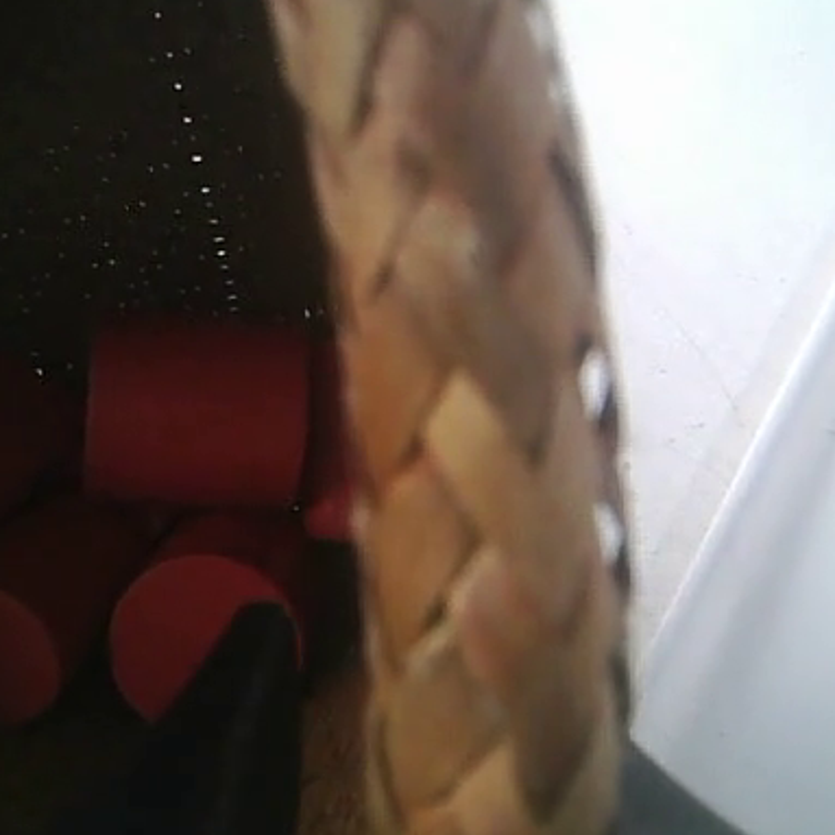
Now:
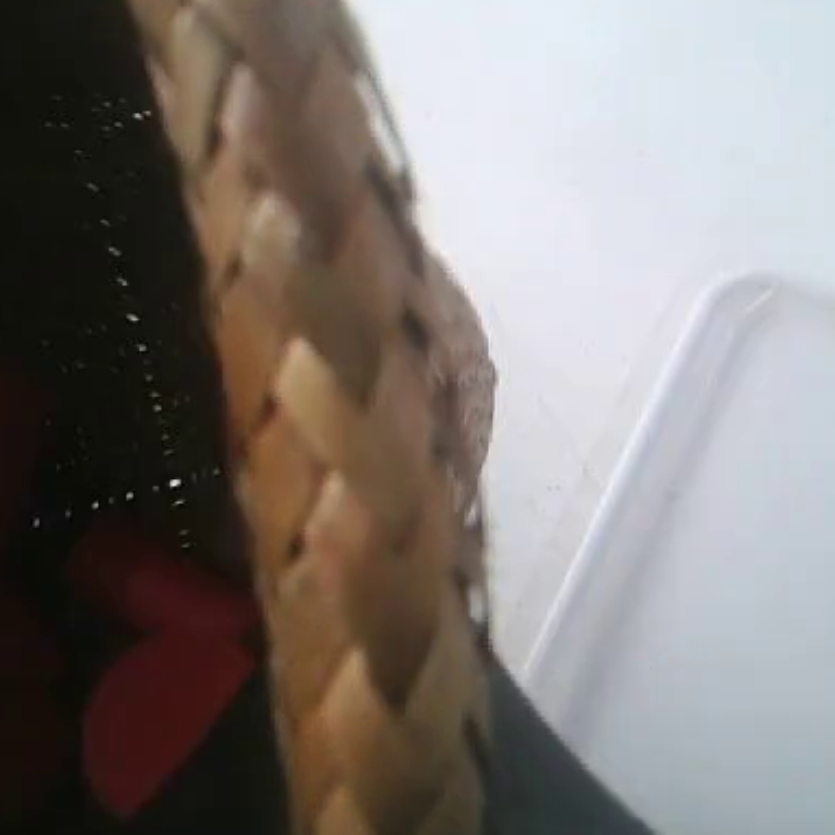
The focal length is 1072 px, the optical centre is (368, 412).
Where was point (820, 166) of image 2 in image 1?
out of view
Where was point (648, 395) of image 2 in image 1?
[809, 322]
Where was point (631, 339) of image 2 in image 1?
[790, 257]
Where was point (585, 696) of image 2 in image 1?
[730, 660]
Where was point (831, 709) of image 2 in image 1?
out of view
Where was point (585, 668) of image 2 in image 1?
[730, 628]
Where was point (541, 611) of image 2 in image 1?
[680, 564]
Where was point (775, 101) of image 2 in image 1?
out of view
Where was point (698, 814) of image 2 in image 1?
out of view
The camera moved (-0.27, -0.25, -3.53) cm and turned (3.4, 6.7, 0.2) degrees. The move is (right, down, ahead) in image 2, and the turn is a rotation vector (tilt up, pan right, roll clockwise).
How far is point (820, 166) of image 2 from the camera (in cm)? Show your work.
In image 1: out of view, so can't triangulate
Depth by eye ≈ 48.2 cm
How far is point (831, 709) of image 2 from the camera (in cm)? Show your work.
In image 1: out of view, so can't triangulate
Depth by eye ≈ 37.6 cm
